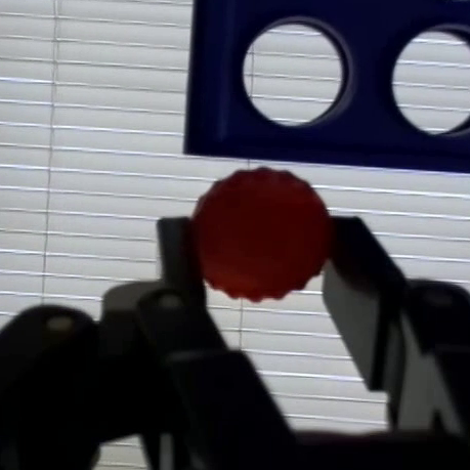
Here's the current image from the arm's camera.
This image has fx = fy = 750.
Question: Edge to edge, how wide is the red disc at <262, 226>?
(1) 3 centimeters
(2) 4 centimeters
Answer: (1)

